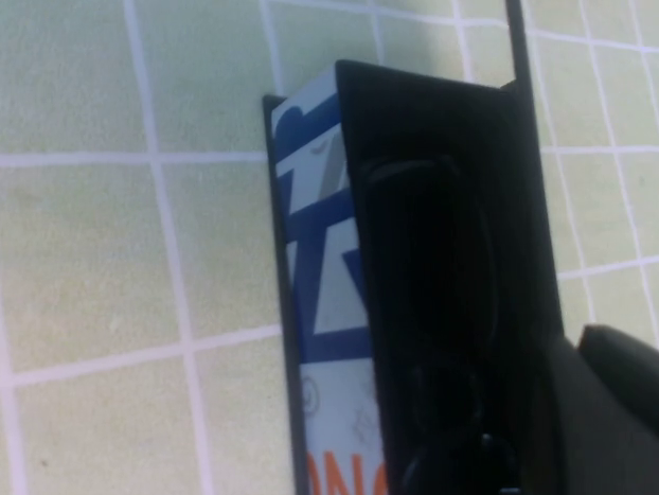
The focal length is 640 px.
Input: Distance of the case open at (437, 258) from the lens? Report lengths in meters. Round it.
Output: 0.17 meters
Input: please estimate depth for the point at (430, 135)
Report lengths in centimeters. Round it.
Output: 17 centimeters
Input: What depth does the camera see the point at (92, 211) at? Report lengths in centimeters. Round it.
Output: 15 centimeters
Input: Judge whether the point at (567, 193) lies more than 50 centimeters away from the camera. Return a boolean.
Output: False
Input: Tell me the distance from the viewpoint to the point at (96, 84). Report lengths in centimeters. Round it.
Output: 16 centimeters
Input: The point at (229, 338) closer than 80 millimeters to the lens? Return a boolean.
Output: False
